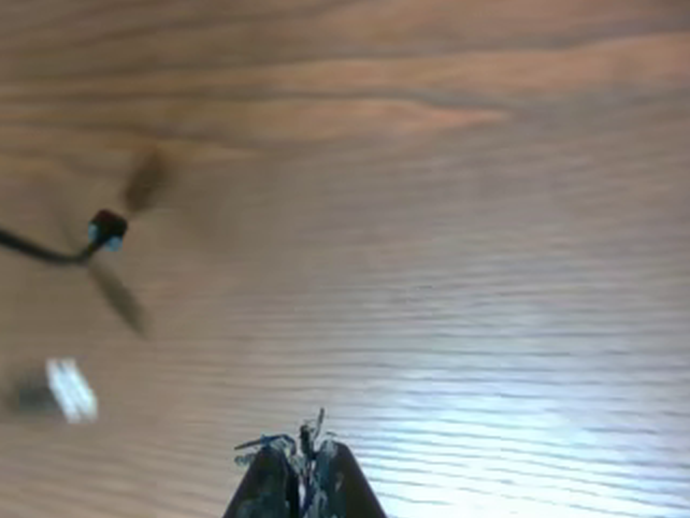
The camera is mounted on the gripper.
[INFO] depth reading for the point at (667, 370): 235 millimetres
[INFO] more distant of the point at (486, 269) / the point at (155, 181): the point at (155, 181)
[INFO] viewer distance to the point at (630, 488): 243 millimetres
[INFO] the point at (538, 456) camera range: 254 millimetres
